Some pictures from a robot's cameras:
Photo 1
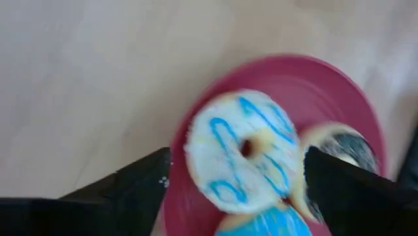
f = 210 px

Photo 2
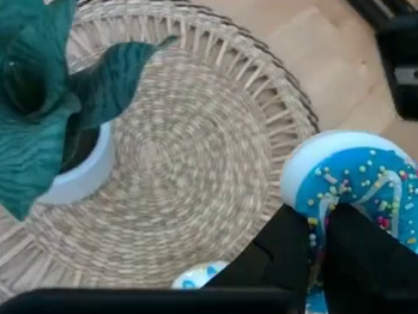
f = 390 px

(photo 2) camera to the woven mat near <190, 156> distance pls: 0.412m
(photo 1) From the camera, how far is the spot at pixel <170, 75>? 0.158m
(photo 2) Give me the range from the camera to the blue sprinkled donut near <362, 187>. 0.087m
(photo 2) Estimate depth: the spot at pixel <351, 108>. 0.472m
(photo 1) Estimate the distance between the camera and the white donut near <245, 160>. 0.135m
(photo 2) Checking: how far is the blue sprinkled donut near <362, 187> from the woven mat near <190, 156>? 0.329m
